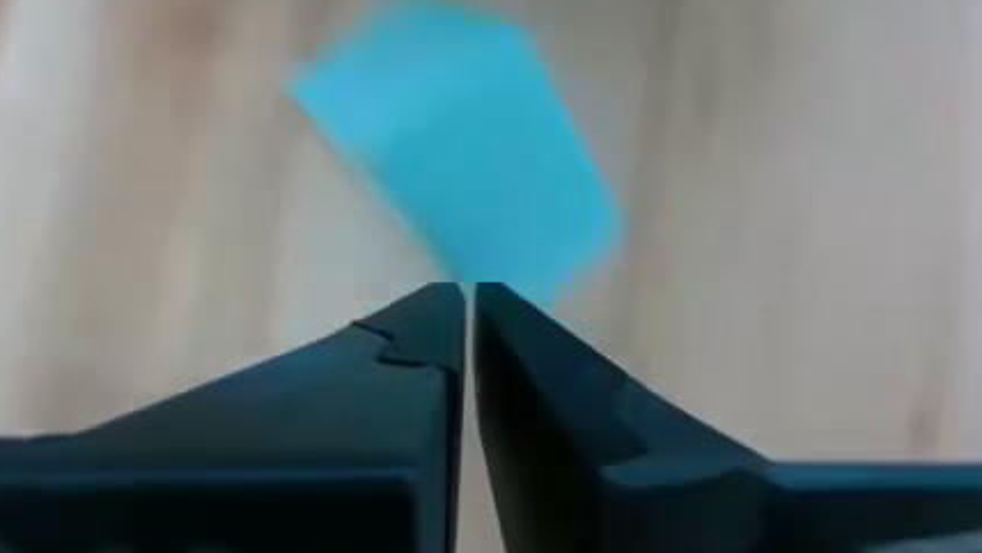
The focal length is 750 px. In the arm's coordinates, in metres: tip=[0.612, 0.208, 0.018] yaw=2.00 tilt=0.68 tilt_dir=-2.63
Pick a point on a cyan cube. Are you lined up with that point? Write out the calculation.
Cyan cube: at (457, 161)
Going straight down, the gripper lands at: (465, 326)
Error right in the image ≈ -0.001 m
Error up in the image ≈ 0.027 m
Image right, in the arm's axes = (cos(yaw), sin(yaw)) = (cos(2.00), sin(2.00)) = (-0.416, 0.909)
Image up, in the arm's axes = (-sin(yaw), cos(yaw)) = (-0.909, -0.416)
Move = error right × image right + error up × image up = -0.001 × (-0.416, 0.909) + 0.027 × (-0.909, -0.416) = (-0.024, -0.012) m
Goal = tip + move = (0.612, 0.208) + (-0.024, -0.012) = (0.588, 0.196) m
Length of the move = √((-0.024)² + (-0.012)²) = 0.027 m
Lined up (within 0.02 m)? 0.027 ≥ 0.02, so no
